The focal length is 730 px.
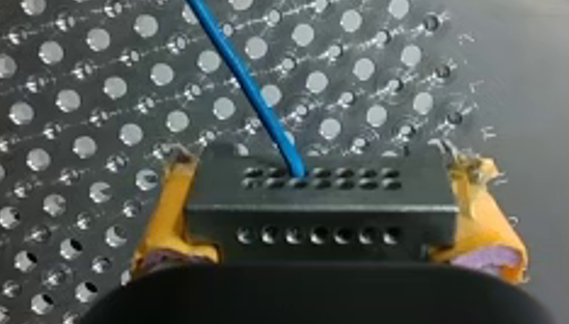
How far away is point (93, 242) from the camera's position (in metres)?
0.317

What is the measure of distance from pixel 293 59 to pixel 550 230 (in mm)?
132

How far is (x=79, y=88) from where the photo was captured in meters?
0.303

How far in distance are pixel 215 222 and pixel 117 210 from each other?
0.207 m

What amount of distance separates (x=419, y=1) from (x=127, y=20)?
4.64 inches

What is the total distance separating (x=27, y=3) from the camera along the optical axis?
0.295 m

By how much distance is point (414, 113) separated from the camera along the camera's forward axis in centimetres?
29.9

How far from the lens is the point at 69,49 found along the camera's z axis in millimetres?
300

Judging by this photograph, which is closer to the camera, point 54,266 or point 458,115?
point 458,115

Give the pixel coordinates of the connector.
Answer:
[314,188]

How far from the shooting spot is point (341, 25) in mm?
292

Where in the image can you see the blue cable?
(205, 20)

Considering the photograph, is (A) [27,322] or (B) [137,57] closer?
(B) [137,57]

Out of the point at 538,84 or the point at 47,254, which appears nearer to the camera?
the point at 538,84

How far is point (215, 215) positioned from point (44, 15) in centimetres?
21.2

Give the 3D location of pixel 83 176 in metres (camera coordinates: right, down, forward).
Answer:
(-0.084, 0.006, 0.311)

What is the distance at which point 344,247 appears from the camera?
116 millimetres

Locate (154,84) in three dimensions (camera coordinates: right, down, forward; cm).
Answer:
(-5.3, -3.2, 30.1)

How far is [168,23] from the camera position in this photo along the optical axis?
0.296 meters
